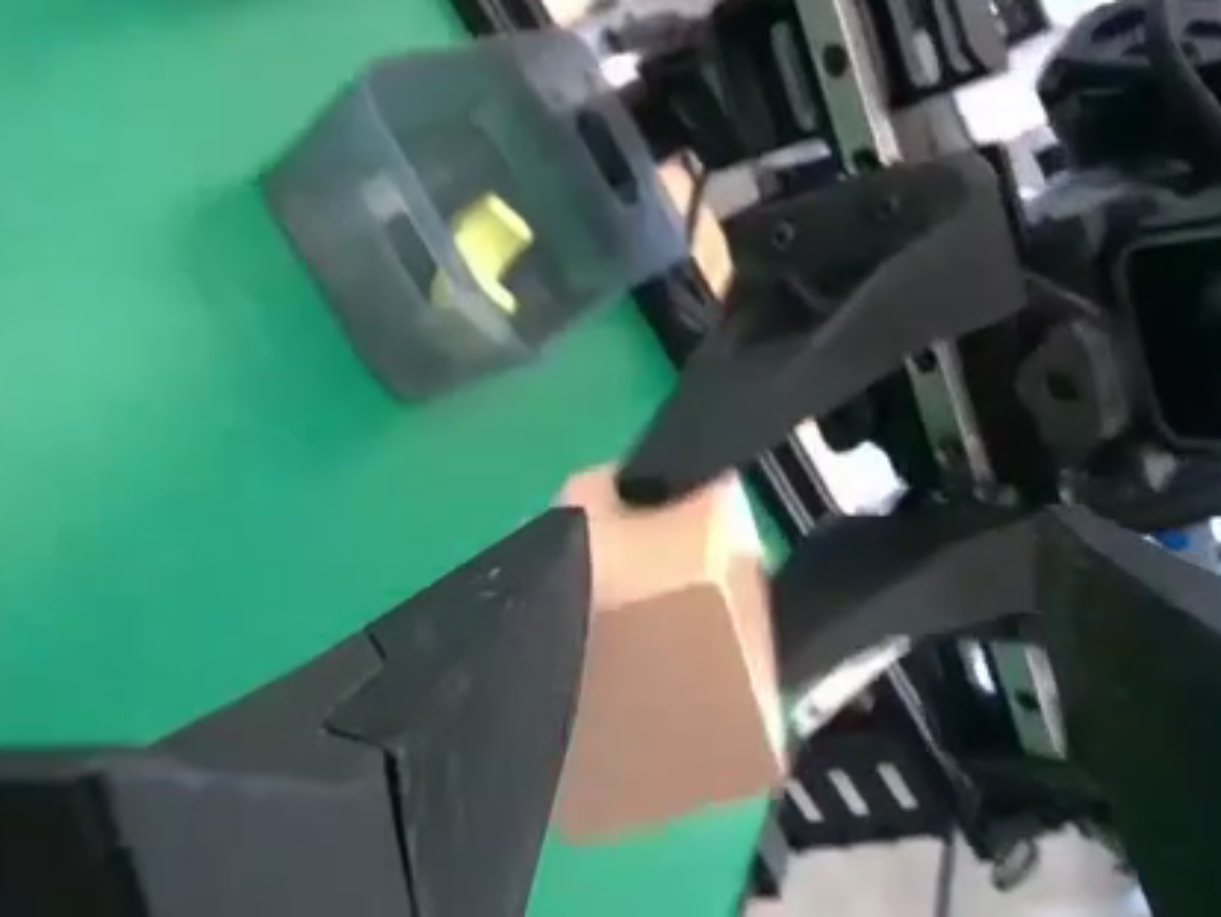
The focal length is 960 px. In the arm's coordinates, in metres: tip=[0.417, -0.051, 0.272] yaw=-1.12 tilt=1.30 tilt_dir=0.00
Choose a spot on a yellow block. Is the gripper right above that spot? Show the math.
Yellow block: at (482, 222)
Going straight down, the gripper lands at: (727, 589)
Gap right in the image ≈ 0.106 m, after correcting for the viewing angle (in raw pixels, the point is left of the landing spot)
Gap up in the image ≈ 0.320 m
Image right, in the arm's axes = (cos(yaw), sin(yaw)) = (cos(-1.12), sin(-1.12)) = (0.436, -0.900)
Image up, in the arm's axes = (-sin(yaw), cos(yaw)) = (0.900, 0.436)
Move = gap right × image right + gap up × image up = 0.106 × (0.436, -0.900) + 0.320 × (0.900, 0.436) = (0.334, 0.044) m
New position = tip + move = (0.417, -0.051) + (0.334, 0.044) = (0.751, -0.007) m
Distance to move = √(0.334² + 0.044²) = 0.337 m
Lined up (within 0.02 m)? 0.337 ≥ 0.02, so no
